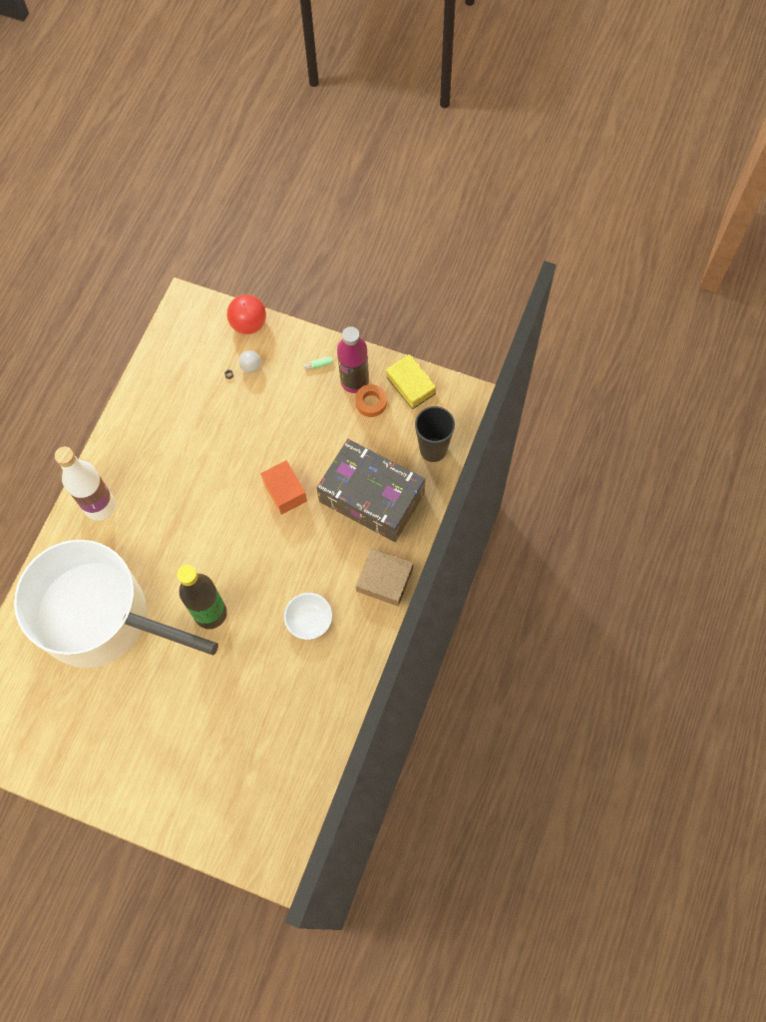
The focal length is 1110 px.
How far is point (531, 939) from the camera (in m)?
2.356
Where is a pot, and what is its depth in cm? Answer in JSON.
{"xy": [88, 606], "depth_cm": 197.9}
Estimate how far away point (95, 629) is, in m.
1.964
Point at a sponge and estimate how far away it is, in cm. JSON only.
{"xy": [411, 381], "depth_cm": 209.6}
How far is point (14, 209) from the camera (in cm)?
303.7
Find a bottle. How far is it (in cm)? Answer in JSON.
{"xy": [352, 360], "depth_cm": 200.7}
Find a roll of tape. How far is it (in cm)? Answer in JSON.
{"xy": [374, 392], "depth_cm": 210.9}
